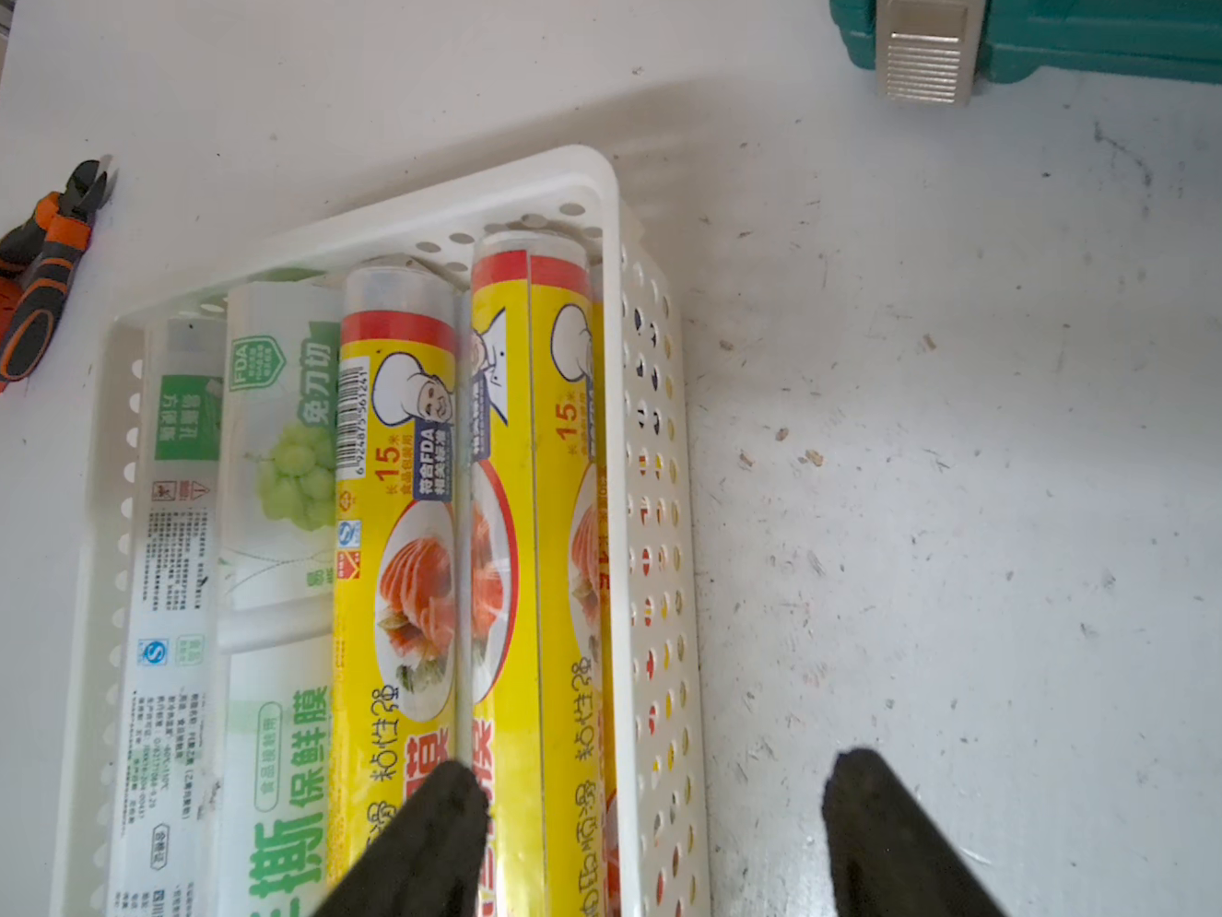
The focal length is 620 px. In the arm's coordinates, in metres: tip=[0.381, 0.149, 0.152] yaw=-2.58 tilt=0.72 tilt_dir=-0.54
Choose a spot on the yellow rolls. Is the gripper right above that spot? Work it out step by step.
Yellow rolls: at (395, 524)
Going straight down, the gripper lands at: (786, 662)
Offset right in the picture ≈ -0.119 m
Offset up in the picture ≈ 0.044 m
Picture right, in the arm's axes = (cos(yaw), sin(yaw)) = (cos(-2.58), sin(-2.58)) = (-0.846, -0.533)
Picture up, in the arm's axes = (-sin(yaw), cos(yaw)) = (0.533, -0.846)
Move = offset right × picture right + offset up × picture up = -0.119 × (-0.846, -0.533) + 0.044 × (0.533, -0.846) = (0.124, 0.026) m
Target = tip + move = (0.381, 0.149) + (0.124, 0.026) = (0.505, 0.175) m
Distance to move = √(0.124² + 0.026²) = 0.127 m
Lined up (within 0.02 m)? 0.127 ≥ 0.02, so no
